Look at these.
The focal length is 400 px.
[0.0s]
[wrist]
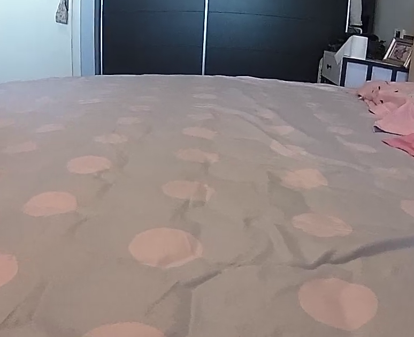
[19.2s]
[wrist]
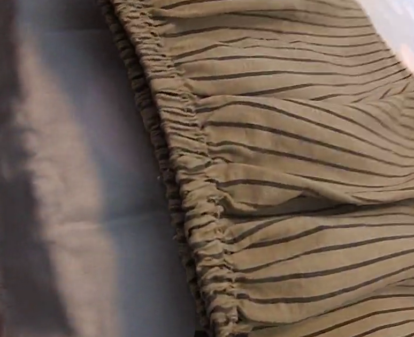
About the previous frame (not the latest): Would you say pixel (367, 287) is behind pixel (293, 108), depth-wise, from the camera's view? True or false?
false
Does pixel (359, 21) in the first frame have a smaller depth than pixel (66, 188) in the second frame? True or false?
false
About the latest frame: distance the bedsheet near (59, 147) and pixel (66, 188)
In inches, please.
0.8 inches
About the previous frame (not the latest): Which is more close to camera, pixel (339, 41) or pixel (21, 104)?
pixel (21, 104)
